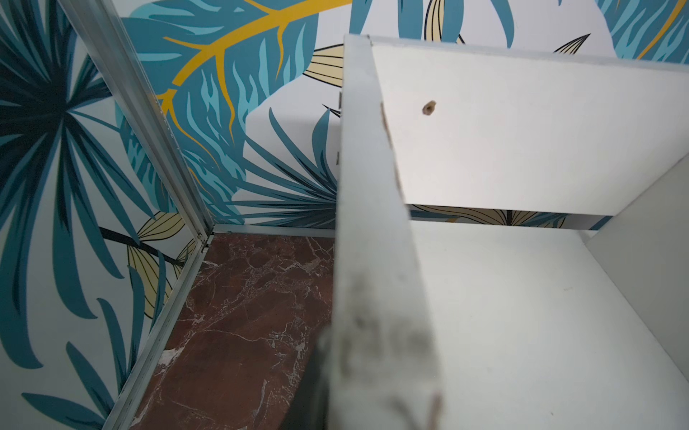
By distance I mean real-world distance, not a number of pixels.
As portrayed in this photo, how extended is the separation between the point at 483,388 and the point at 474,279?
5.9cm

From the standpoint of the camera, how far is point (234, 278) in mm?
419

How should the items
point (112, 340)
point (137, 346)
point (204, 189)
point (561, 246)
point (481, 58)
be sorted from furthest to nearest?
1. point (204, 189)
2. point (137, 346)
3. point (112, 340)
4. point (561, 246)
5. point (481, 58)

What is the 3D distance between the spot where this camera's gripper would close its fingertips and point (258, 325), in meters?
0.326

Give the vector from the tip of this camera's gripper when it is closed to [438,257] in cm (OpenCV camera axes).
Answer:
(6.6, -2.2, 7.4)

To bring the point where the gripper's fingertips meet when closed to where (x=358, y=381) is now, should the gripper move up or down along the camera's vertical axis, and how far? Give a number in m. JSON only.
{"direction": "up", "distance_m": 0.032}

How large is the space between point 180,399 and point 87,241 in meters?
0.216

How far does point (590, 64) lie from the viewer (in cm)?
10.4

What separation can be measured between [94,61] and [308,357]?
0.442 metres

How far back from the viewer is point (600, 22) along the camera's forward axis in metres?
0.290

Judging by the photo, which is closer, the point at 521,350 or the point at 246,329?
the point at 521,350

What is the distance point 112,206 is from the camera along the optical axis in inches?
12.54

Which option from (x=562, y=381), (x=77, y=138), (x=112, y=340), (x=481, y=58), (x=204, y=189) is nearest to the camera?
(x=481, y=58)

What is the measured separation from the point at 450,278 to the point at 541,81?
0.361 feet

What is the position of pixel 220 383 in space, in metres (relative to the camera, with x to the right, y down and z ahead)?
(-0.163, 0.212, 0.320)

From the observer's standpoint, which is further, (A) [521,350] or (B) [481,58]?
(A) [521,350]

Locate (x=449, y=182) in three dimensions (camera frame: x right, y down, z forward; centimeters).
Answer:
(6.4, -1.8, 14.5)

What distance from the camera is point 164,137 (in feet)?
1.201

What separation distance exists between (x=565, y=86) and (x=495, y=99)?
3.1 centimetres

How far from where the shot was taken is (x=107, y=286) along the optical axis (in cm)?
31.8

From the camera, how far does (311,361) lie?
3.30 inches

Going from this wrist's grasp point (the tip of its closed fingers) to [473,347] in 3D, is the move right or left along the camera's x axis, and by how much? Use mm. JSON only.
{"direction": "right", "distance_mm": 71}

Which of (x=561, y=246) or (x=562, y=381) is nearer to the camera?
(x=562, y=381)

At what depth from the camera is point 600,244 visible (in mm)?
178

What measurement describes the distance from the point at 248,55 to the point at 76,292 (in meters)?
0.336

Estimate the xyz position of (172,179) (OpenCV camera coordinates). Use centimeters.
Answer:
(-28.8, -5.5, 40.4)

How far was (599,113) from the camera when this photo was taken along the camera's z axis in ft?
0.388
